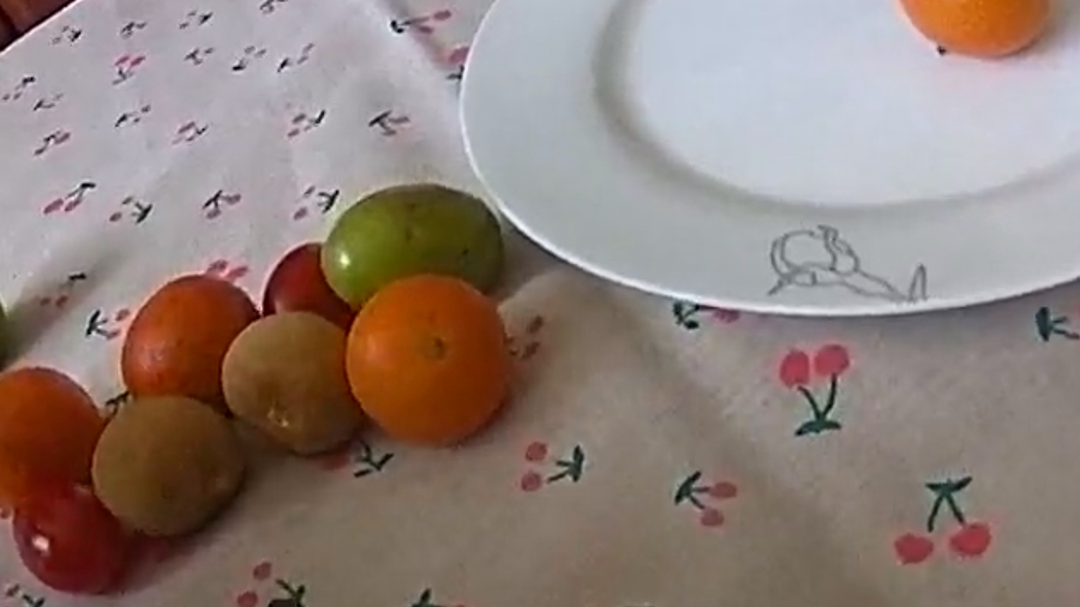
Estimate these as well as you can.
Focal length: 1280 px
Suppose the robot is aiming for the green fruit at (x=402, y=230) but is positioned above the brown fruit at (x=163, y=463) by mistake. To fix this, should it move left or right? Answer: right
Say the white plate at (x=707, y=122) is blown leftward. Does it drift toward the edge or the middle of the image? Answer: the middle
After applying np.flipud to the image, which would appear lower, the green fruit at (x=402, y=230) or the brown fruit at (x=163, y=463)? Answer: the green fruit
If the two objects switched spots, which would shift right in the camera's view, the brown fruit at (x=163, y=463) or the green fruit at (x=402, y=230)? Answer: the brown fruit
